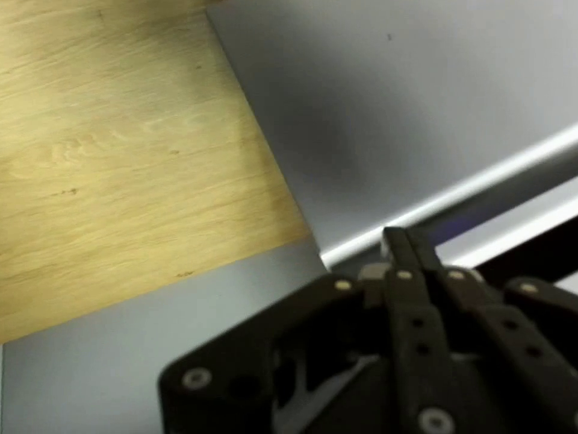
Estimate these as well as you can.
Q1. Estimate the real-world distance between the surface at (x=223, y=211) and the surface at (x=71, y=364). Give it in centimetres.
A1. 33 centimetres

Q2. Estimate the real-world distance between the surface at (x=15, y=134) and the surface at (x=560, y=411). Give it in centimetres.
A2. 51 centimetres

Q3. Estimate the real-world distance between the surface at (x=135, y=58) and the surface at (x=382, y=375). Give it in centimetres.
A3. 42 centimetres

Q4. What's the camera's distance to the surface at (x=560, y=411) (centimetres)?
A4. 7 centimetres

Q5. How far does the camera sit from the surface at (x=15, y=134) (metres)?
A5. 0.46 metres

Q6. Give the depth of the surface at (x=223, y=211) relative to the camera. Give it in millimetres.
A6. 616 millimetres

